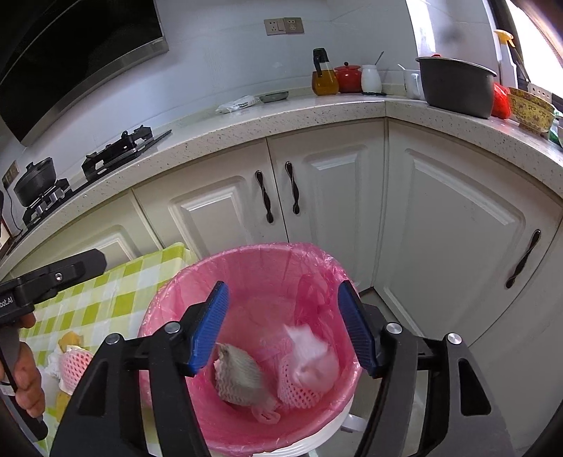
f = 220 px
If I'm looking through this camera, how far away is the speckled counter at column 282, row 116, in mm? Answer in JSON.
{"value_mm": 351}
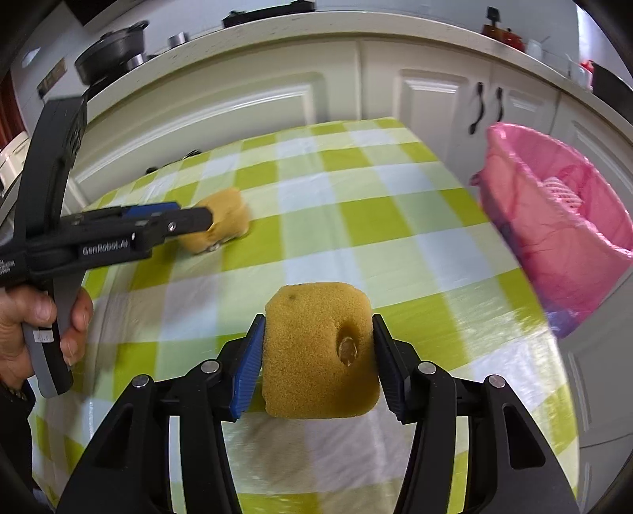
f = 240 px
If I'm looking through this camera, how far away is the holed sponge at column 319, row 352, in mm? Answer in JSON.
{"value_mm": 102}
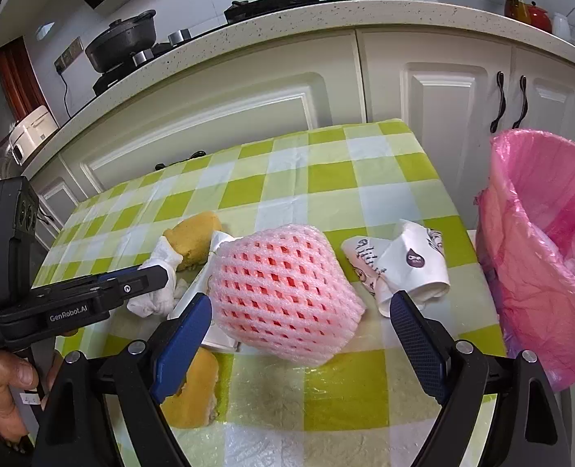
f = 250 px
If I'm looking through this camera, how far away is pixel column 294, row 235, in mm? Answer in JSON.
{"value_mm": 145}
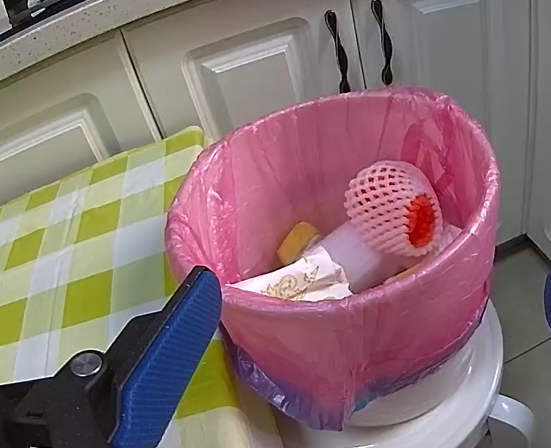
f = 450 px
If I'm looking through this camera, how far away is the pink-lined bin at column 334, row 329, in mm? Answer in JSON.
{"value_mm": 233}
